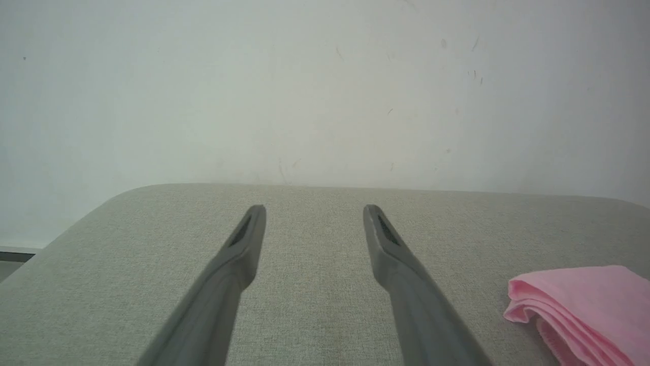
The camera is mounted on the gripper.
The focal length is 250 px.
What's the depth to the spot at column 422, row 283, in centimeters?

Close to 7.1 centimeters.

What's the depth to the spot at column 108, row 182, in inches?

The spot at column 108, row 182 sits about 24.2 inches away.

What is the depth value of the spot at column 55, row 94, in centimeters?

The camera is 51.0 centimeters from the spot at column 55, row 94.

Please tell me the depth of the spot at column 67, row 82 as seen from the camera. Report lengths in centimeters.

It's roughly 49.9 centimeters from the lens.

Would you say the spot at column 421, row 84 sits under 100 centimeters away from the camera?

yes

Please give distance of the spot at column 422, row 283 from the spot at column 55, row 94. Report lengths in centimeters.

They're about 77.4 centimeters apart.

